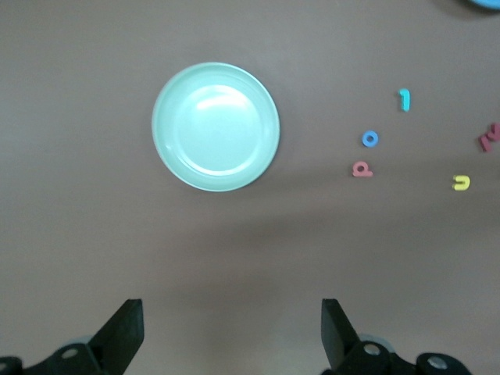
[request] Estimate the distance from the camera to the blue plate near x=216, y=121. (in millimeters) Number only.
[reply] 484
[request] Could a parallel gripper set to 100 mm close around the blue plate near x=216, y=121?
[reply] no
